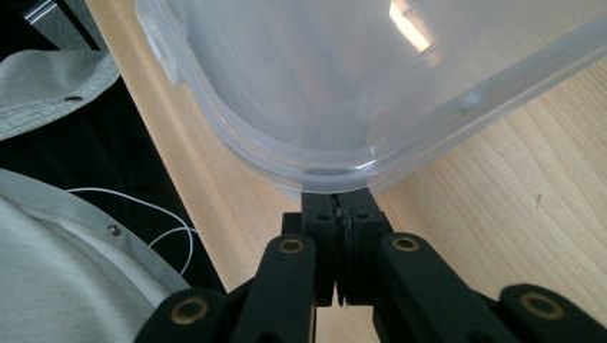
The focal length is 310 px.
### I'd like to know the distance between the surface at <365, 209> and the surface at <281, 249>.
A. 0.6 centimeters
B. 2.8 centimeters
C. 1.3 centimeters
B

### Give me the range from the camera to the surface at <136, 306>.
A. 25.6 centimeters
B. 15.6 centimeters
A

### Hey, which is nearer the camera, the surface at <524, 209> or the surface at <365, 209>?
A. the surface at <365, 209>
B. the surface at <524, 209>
A

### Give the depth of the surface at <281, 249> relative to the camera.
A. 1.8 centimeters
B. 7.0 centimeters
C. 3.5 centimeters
B

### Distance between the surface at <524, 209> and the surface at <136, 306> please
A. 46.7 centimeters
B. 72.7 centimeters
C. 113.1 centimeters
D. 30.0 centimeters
D

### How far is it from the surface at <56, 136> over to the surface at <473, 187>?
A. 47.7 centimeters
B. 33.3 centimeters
B

